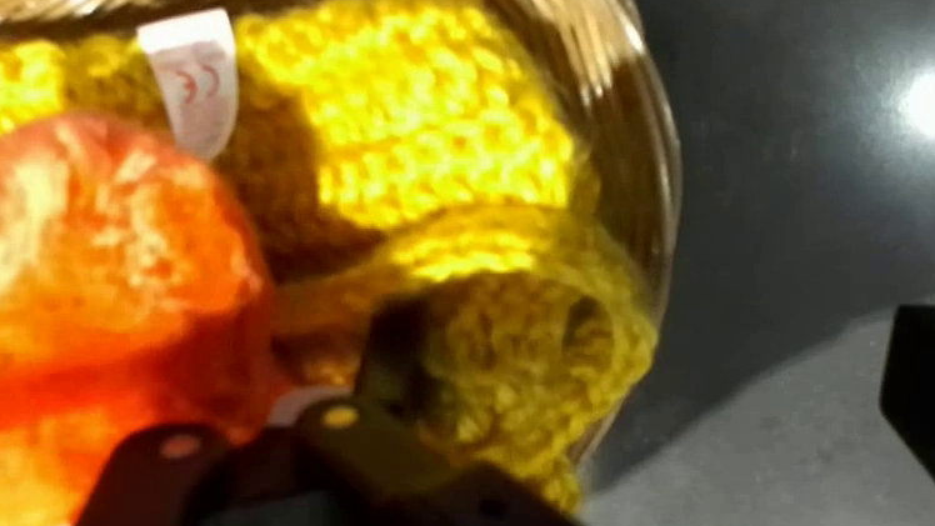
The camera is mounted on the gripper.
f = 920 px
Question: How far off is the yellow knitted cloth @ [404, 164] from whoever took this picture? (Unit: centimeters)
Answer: 16.2 cm

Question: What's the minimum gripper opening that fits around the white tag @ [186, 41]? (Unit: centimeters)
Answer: 1.3 cm

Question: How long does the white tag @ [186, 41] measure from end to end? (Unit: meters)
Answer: 0.025 m

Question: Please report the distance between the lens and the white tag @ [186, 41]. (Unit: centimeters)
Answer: 16.4 cm

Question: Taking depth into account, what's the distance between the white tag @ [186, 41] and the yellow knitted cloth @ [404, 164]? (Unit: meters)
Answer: 0.045 m

